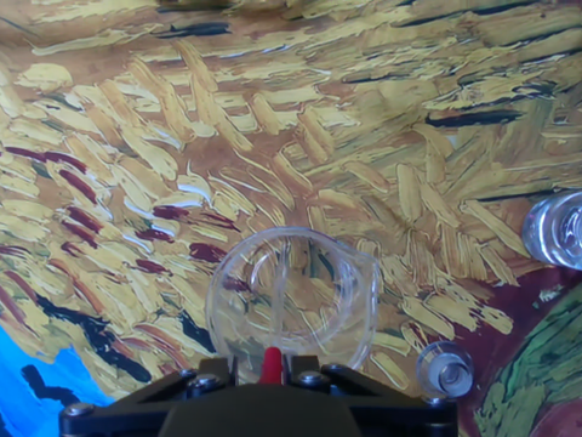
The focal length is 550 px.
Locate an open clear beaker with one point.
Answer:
(294,298)

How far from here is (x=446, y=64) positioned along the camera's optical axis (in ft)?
1.251

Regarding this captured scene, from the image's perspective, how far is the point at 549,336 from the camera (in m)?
0.377

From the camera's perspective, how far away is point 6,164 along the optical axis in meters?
0.382

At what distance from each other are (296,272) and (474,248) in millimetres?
122

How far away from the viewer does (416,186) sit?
381 millimetres

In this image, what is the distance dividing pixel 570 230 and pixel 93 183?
307 mm

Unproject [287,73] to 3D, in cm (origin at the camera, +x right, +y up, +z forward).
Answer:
(-0.2, 10.1, 38.1)

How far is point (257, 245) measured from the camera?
0.379 metres

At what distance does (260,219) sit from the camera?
380mm

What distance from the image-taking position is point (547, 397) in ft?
1.243

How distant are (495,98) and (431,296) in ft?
0.465

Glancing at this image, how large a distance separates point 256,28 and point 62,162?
16.6 centimetres

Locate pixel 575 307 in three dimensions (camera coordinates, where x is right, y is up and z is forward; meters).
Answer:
(0.191, -0.060, 0.380)

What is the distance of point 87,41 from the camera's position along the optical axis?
381 millimetres
